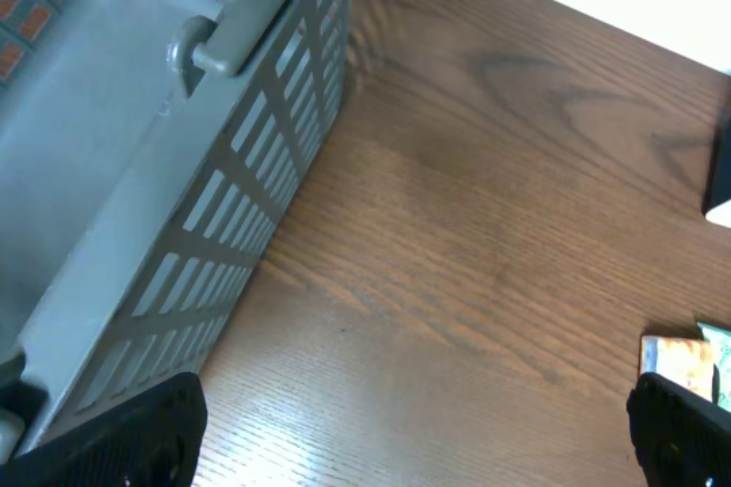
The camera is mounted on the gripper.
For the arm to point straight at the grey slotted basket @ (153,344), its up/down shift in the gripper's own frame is 5.2 cm down.
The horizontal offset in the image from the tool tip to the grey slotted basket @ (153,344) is 11.4 cm left.
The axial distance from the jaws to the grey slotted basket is 8.2 cm.
